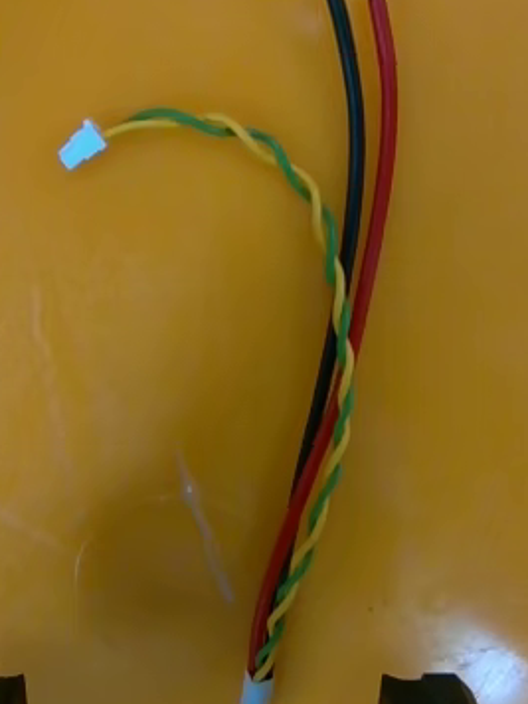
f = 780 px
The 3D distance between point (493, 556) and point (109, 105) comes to 83 mm.
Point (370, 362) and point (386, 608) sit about 39 mm from each other.
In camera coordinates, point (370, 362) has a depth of 107 mm.
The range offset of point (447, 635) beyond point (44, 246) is 22 mm.
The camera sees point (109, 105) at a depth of 95 mm.
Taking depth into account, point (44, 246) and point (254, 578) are 58 mm apart.
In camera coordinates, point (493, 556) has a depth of 118 mm.
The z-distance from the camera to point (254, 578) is 118 mm.
